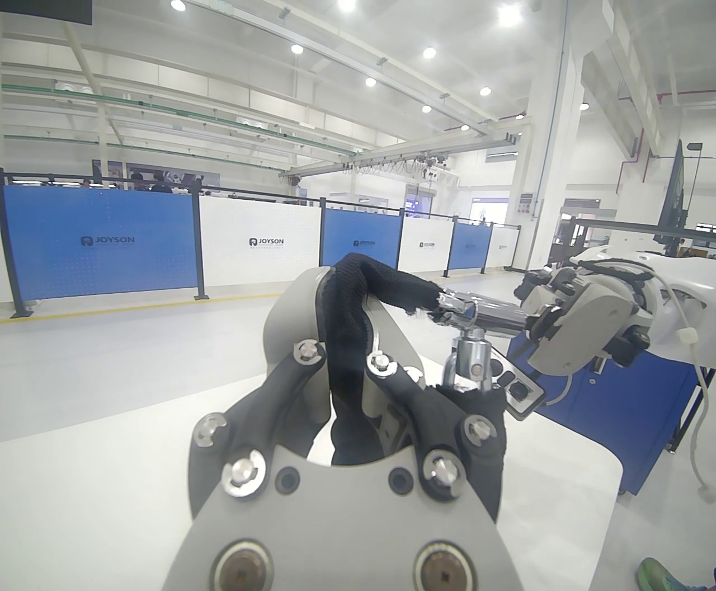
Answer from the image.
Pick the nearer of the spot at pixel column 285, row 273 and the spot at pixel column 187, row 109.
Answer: The spot at pixel column 285, row 273.
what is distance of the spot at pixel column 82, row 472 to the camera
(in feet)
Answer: 1.1 feet.
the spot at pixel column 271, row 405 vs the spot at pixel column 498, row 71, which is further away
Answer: The spot at pixel column 498, row 71.
